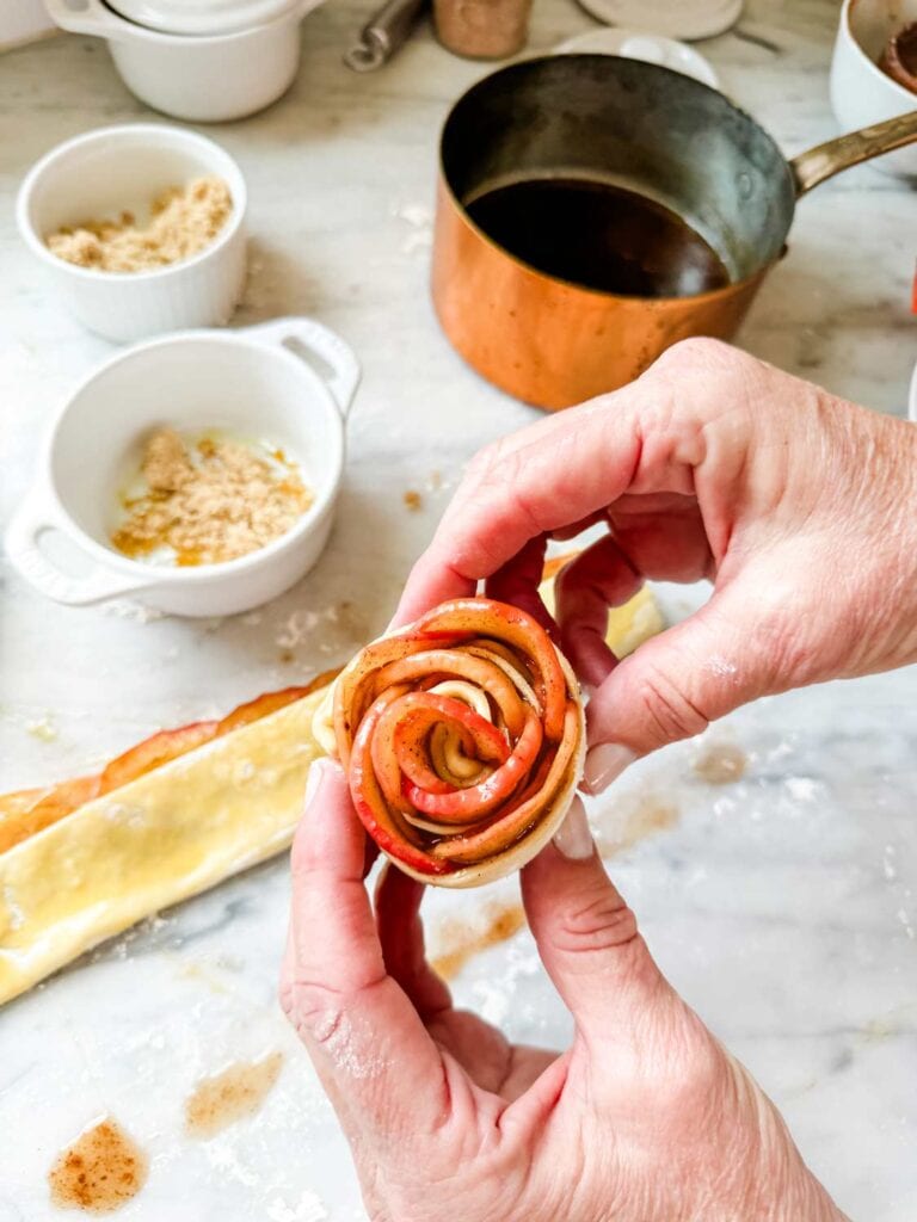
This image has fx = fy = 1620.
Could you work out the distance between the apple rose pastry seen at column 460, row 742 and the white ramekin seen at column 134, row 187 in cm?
27.7 centimetres
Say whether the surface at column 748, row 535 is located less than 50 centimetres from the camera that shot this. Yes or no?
yes
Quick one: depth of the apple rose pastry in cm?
38.0 centimetres
